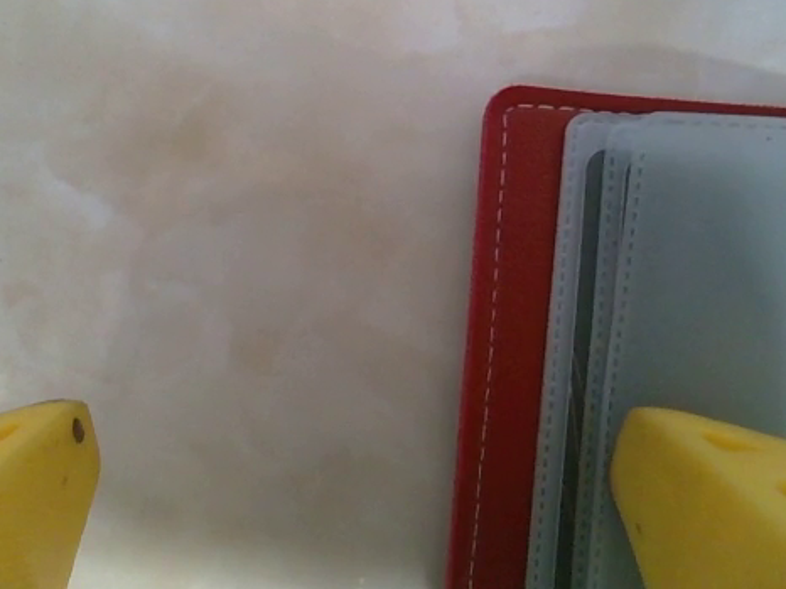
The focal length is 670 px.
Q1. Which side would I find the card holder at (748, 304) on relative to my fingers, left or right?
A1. Should be right.

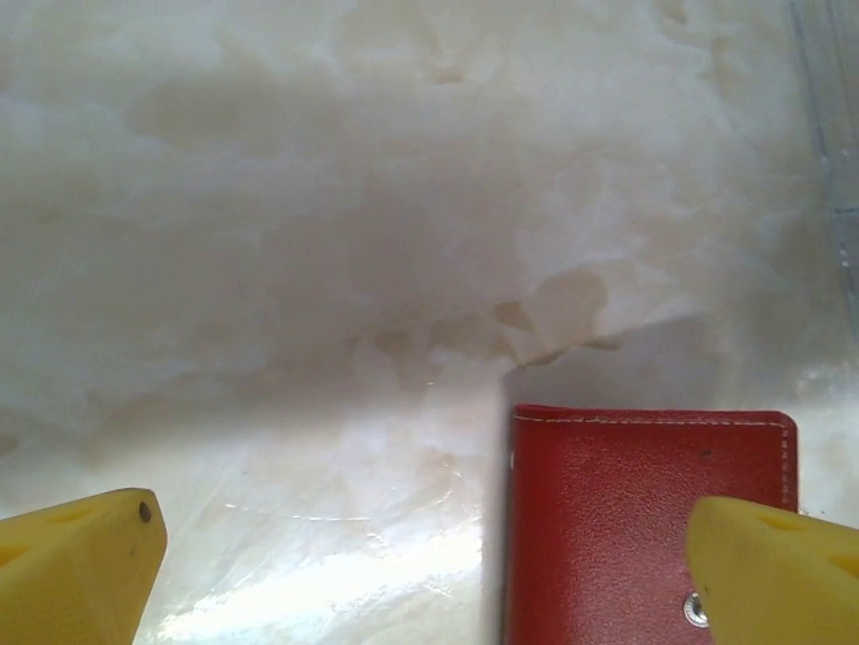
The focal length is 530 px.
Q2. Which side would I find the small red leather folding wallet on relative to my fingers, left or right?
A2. Should be right.

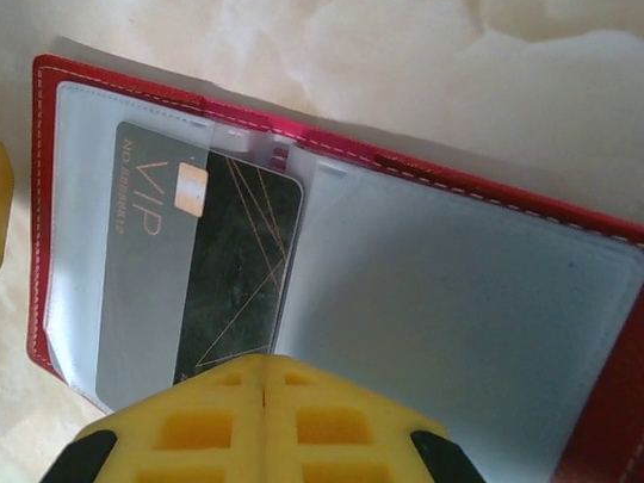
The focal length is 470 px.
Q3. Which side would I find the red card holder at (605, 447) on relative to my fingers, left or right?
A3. Should be right.

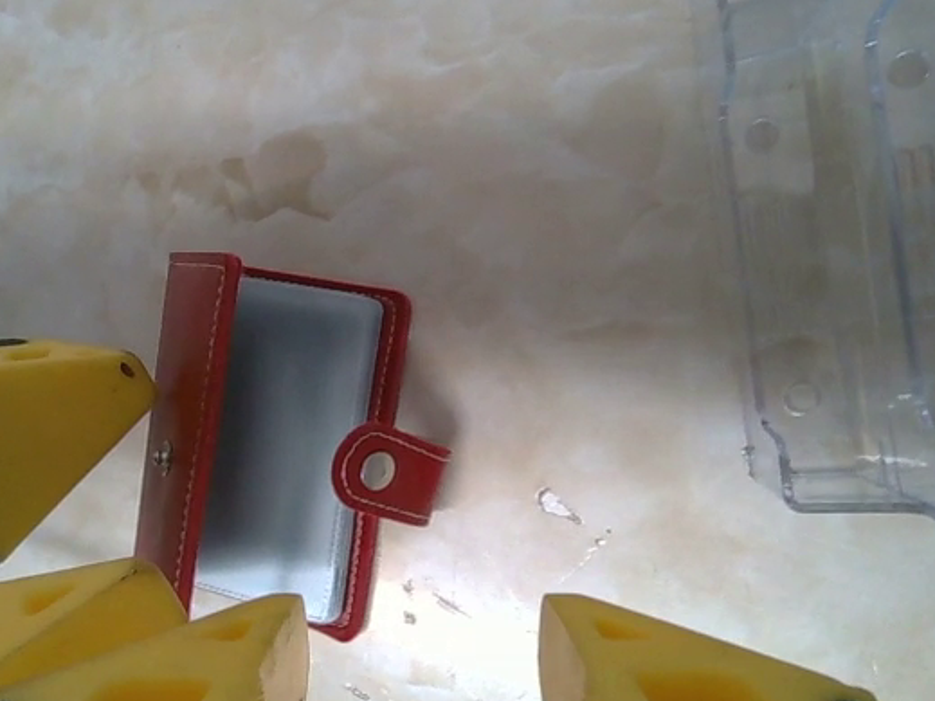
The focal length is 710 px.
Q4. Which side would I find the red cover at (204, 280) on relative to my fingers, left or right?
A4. Should be left.

